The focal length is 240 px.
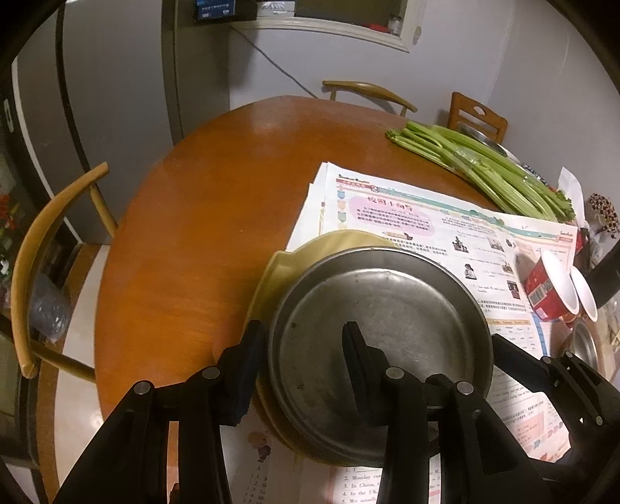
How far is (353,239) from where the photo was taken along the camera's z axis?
170 millimetres

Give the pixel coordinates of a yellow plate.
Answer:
(279, 268)

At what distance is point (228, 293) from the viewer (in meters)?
0.181

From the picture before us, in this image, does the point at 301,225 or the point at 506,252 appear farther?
the point at 506,252

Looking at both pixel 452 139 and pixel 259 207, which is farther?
pixel 452 139

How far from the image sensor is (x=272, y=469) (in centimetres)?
10.9

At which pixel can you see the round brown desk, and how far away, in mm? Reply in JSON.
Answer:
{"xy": [194, 233], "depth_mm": 213}

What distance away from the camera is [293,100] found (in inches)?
19.97

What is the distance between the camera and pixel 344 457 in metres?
0.086

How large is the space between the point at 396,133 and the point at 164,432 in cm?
53.5

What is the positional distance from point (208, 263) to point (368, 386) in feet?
0.547

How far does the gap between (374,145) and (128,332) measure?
44.5 cm

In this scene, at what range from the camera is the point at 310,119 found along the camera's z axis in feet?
1.385

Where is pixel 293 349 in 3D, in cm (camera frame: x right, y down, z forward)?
(-0.7, 4.6, 12.4)

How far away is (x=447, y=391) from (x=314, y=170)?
0.290 m

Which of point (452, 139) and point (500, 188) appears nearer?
point (500, 188)

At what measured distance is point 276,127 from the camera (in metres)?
0.377

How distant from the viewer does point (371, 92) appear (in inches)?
38.22

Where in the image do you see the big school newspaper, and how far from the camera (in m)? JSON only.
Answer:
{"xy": [434, 229], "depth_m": 0.260}

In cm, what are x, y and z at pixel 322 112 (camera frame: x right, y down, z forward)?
(3.7, -34.6, 46.2)

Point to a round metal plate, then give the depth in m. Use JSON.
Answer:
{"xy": [382, 306], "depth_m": 0.146}
